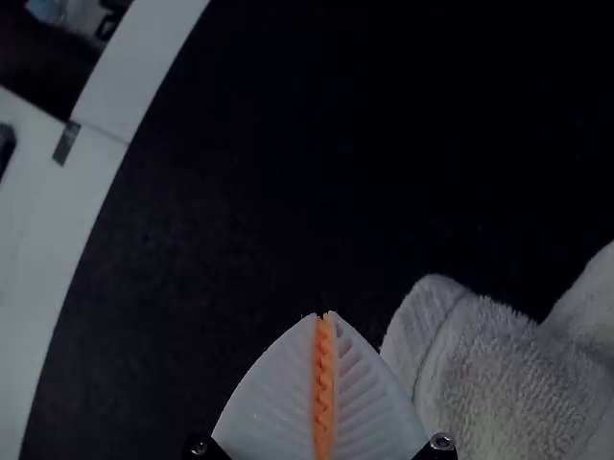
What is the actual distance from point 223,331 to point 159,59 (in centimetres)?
27.0

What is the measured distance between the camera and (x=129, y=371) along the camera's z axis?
30.5 centimetres

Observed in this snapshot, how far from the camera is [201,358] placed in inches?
10.66

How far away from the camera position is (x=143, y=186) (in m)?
0.345

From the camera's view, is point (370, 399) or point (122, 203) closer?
point (370, 399)

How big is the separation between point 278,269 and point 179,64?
0.199m

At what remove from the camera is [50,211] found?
18.89 inches

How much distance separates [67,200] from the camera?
459 millimetres

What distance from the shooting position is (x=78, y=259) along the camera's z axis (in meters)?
0.415

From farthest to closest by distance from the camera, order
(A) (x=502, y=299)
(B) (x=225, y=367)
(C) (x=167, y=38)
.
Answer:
1. (C) (x=167, y=38)
2. (B) (x=225, y=367)
3. (A) (x=502, y=299)

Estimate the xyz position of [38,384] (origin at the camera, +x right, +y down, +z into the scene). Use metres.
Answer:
(-0.236, 0.124, 0.379)

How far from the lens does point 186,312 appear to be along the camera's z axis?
0.939 ft

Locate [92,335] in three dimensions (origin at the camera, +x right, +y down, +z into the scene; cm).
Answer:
(-15.7, 6.8, 34.0)

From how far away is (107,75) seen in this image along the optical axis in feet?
1.592

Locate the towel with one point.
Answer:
(508, 379)

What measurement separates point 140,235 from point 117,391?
0.342ft

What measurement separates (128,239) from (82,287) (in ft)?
0.217

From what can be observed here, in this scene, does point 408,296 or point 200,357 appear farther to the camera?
point 200,357
